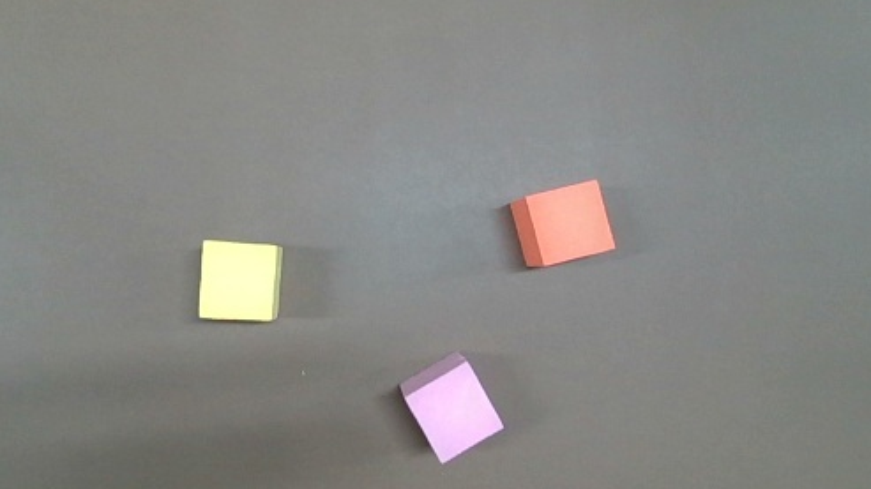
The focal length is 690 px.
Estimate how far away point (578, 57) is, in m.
0.619
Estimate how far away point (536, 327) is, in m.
0.613
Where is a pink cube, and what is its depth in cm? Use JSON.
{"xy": [446, 398], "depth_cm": 55.0}
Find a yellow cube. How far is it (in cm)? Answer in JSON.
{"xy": [237, 270], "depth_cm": 54.5}
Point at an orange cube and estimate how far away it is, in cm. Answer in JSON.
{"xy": [560, 223], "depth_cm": 55.5}
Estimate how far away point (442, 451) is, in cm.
54.9
